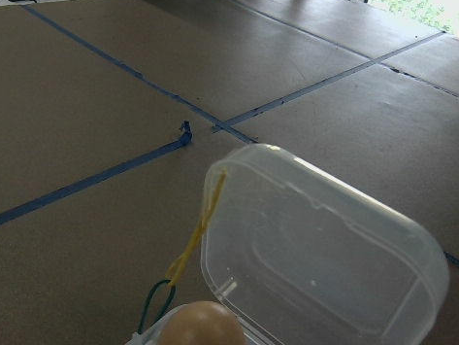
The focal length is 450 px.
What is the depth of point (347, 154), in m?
0.484
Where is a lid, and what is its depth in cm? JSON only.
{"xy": [323, 270], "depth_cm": 20.8}
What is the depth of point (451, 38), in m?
1.001
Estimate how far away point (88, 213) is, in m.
0.336
